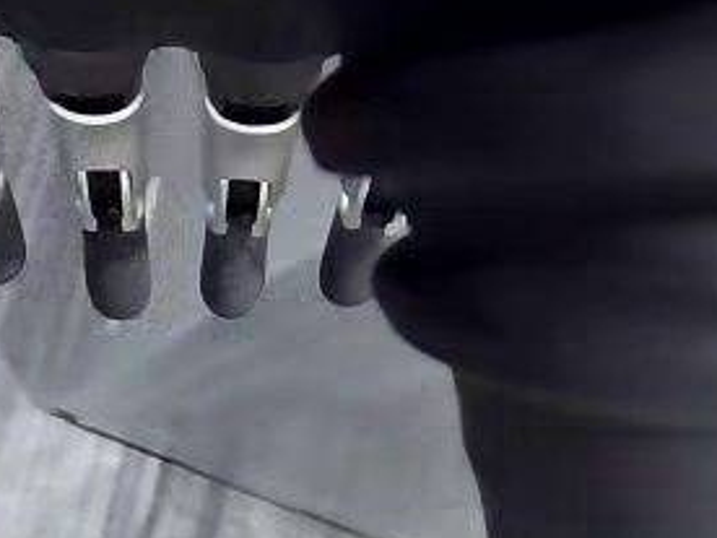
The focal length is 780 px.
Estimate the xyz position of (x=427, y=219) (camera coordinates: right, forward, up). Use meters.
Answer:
(0.005, 0.065, 0.004)

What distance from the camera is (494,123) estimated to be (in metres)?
0.056

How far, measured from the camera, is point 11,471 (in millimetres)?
568

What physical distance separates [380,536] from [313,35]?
71.7 centimetres

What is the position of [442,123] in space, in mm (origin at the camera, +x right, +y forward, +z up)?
(6, 59, 10)

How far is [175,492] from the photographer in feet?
2.113

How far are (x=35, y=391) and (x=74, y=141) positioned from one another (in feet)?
1.670

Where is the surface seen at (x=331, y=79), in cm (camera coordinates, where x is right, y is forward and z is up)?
(-0.3, 7.0, 1.5)

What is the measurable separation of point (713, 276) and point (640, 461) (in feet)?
0.054

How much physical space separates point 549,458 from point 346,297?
85 mm

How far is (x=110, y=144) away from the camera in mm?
147

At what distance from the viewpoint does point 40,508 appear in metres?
0.571

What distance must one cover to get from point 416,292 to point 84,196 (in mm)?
117

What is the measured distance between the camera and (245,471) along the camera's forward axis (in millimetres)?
631

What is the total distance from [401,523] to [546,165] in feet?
2.166

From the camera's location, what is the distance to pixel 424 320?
0.221 ft

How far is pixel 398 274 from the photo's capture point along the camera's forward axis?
0.070 m

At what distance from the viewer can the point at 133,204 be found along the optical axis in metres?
0.165
